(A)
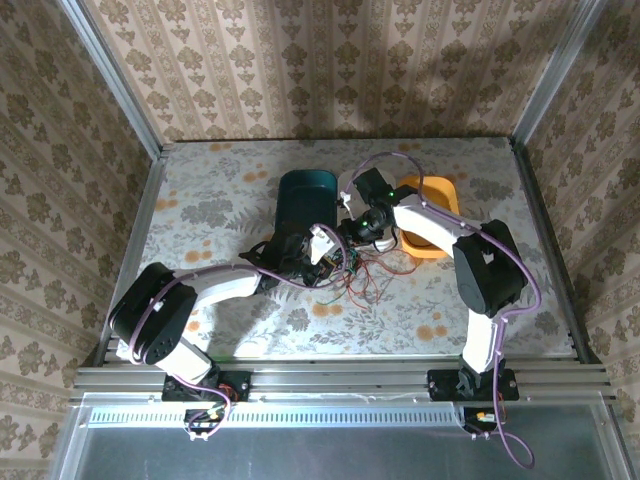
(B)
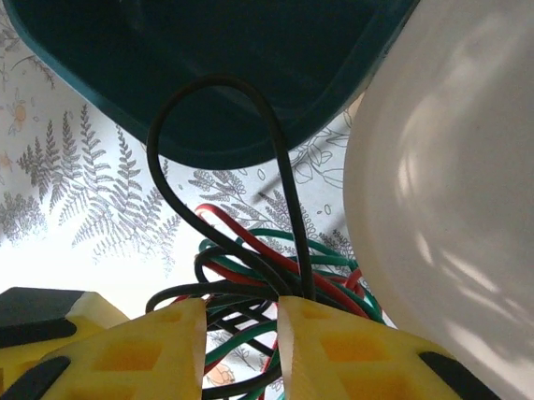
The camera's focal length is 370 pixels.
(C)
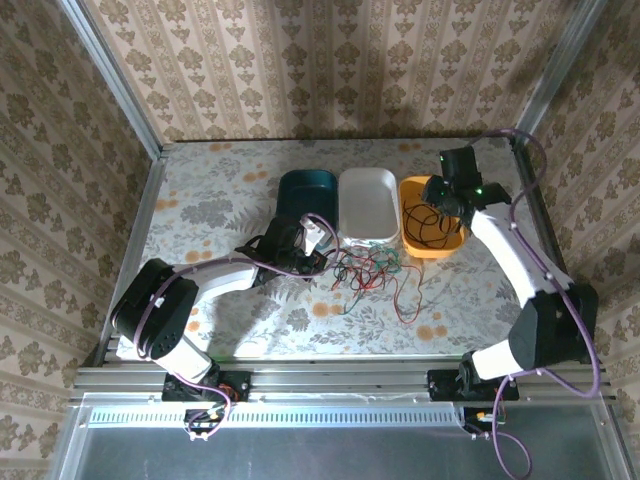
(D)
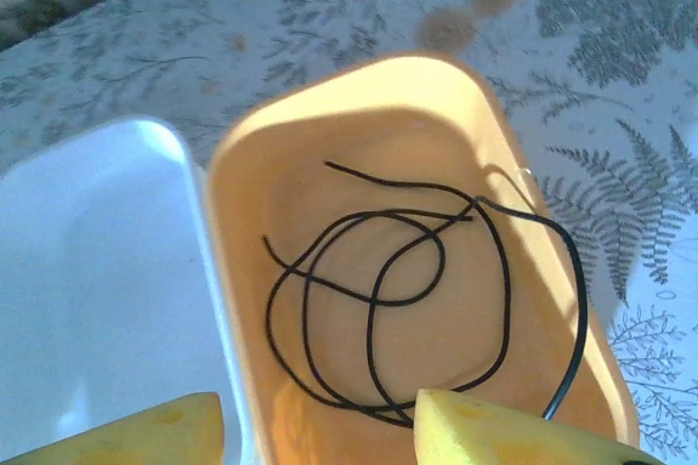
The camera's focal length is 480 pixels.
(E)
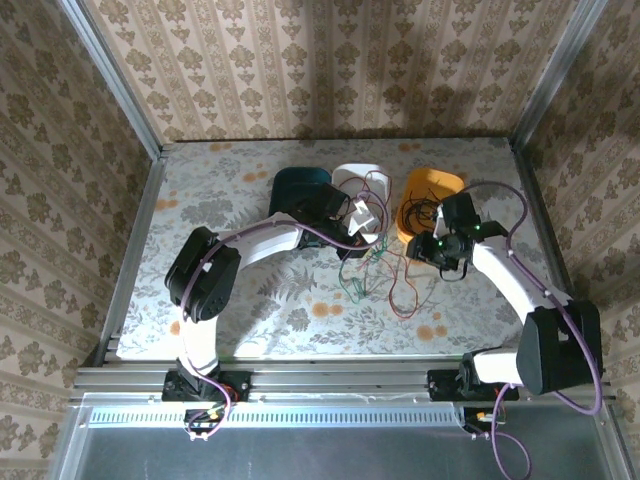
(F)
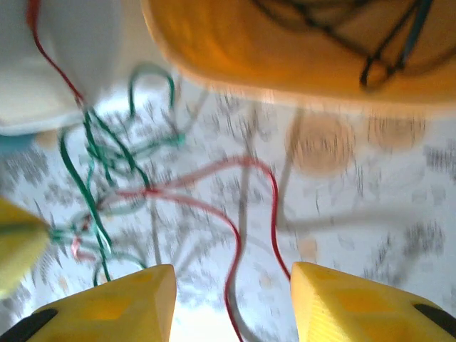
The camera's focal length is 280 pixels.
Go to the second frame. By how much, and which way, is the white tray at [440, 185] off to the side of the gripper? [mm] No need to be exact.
Right 75 millimeters.
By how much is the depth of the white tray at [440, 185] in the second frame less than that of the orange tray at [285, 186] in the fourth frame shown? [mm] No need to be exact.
185 millimeters.
